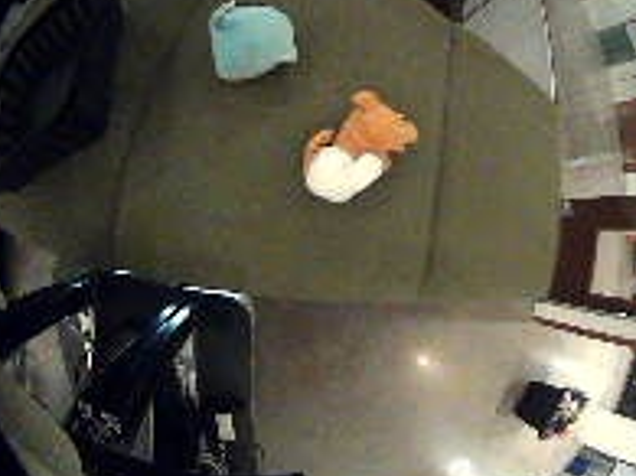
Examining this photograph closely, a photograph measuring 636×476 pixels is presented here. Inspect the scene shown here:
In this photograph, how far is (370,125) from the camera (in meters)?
0.305

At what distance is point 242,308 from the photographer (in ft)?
1.636

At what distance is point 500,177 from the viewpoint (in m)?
0.481

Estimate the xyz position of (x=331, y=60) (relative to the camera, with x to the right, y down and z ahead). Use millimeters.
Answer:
(4, -325, 391)

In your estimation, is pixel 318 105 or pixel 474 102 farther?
pixel 474 102

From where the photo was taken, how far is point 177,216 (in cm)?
36.2

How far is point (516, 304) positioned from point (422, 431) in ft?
2.934

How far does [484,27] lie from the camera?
2.166 metres

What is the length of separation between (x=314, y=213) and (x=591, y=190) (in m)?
2.024

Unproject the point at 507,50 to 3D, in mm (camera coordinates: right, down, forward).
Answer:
(2022, -2258, 1762)

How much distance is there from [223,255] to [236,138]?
0.586ft

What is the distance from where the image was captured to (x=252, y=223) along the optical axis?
38.4 centimetres

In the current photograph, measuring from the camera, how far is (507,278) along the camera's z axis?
496 millimetres

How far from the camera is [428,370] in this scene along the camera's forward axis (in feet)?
3.126

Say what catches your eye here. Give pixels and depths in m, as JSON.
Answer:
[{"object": "olive-green table", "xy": [236, 207], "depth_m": 0.378}, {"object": "teal soft toy", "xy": [252, 40], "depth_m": 0.274}]

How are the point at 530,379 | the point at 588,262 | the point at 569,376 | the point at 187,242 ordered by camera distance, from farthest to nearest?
the point at 569,376 → the point at 530,379 → the point at 588,262 → the point at 187,242

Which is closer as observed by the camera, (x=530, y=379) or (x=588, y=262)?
(x=588, y=262)

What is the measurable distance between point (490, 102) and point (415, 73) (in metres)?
0.245
